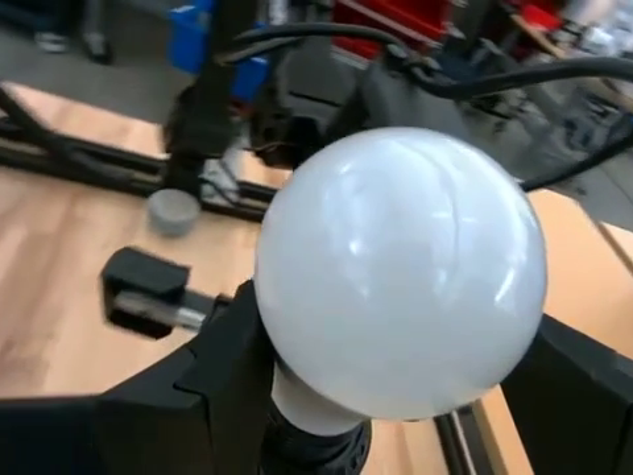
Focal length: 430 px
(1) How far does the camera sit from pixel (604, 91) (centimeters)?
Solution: 278.3 cm
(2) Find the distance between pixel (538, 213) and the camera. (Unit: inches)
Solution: 43.3 in
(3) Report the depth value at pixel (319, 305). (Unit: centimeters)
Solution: 7.6 cm
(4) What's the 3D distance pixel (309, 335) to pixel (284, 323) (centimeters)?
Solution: 0.6 cm
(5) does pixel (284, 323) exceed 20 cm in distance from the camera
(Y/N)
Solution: N
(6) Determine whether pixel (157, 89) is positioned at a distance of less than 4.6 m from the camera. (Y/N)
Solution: Y
